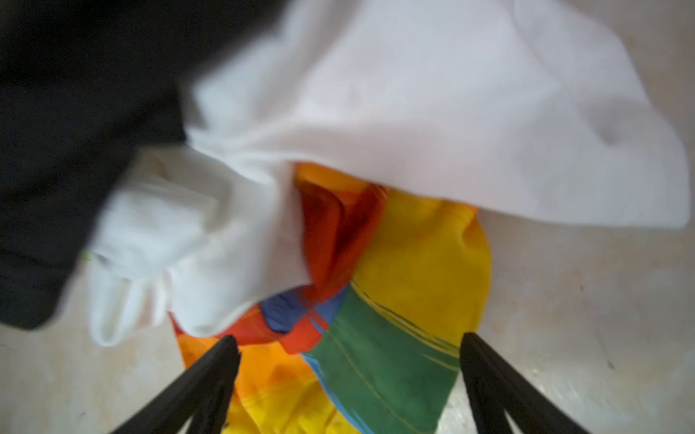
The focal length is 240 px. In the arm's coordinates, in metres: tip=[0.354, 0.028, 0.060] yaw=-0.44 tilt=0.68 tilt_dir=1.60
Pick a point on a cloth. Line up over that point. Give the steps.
Cloth: pixel (410, 270)
Spot straight below the gripper: (367, 328)
Offset right in the image ≈ 0.021 m
Offset up in the image ≈ 0.028 m
Image right, in the arm's axes = (cos(yaw), sin(yaw)) = (cos(-0.44), sin(-0.44)) = (0.905, -0.426)
Image up, in the arm's axes = (-sin(yaw), cos(yaw)) = (0.426, 0.905)
Move = offset right · image right + offset up · image up = 0.021 · (0.905, -0.426) + 0.028 · (0.426, 0.905) = (0.031, 0.016) m
Target = tip + move = (0.354, 0.028) + (0.031, 0.016) = (0.385, 0.044) m
Distance to move = √(0.031² + 0.016²) = 0.035 m
Lined up before moving (within 0.02 m)? 0.035 ≥ 0.02, so no
